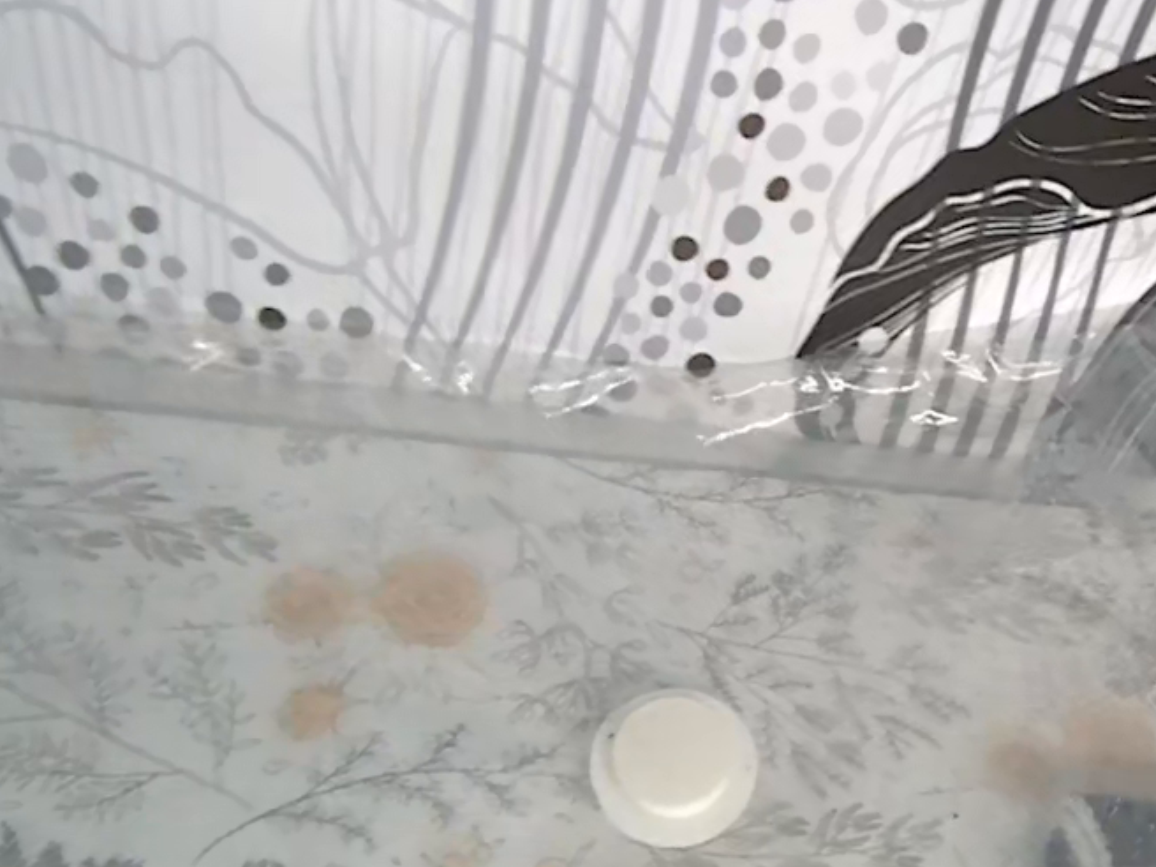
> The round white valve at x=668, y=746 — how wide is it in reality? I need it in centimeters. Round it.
5 cm
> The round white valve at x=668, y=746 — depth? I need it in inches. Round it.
15 in
